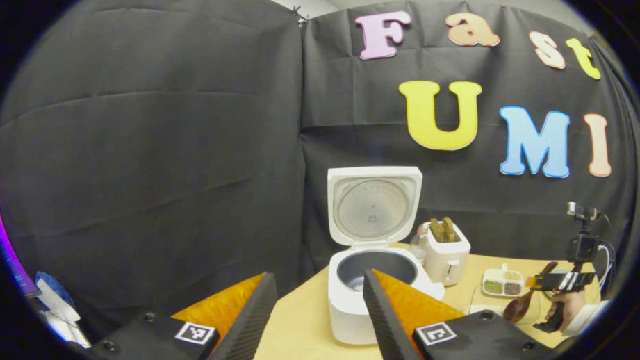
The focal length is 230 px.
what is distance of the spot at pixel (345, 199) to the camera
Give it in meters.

0.597 m

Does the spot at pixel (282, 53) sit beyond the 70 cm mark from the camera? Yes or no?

yes

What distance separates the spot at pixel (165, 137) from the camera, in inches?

23.8 in

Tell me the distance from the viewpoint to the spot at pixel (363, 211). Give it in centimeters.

61.7 cm

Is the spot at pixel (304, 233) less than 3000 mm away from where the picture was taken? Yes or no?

yes

